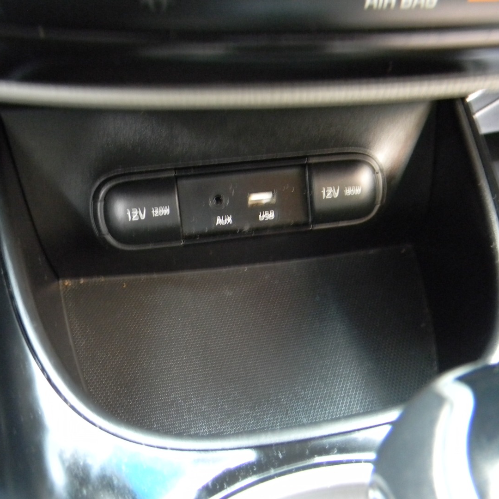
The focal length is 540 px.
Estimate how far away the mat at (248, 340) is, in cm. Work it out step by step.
Edge pixels: (77, 364), (431, 326)
Physical span ≈ 14.5 cm
Span in pixels = √((431 − 77)² + (364 − 326)²) = 356 px
Depth = focal length × physical span / span in pixels = 540 × 14.5 / 356 = 22.0 cm
